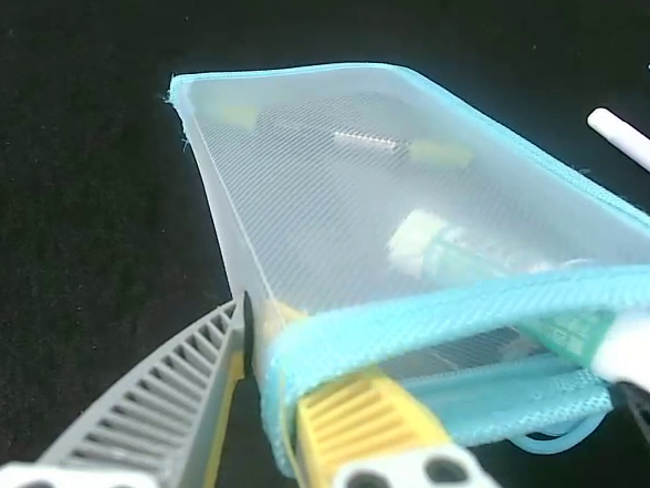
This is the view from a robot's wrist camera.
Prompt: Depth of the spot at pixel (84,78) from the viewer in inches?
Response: 12 inches.

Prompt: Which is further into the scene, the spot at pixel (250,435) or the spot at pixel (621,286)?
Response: The spot at pixel (250,435).

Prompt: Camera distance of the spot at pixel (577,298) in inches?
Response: 5 inches.

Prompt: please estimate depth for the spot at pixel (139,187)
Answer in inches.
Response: 11 inches.

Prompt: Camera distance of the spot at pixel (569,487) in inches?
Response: 9 inches.

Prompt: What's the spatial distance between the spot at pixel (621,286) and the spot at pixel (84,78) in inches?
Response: 12 inches.

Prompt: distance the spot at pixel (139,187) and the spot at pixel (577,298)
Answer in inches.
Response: 9 inches.

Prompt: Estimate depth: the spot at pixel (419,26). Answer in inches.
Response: 12 inches.

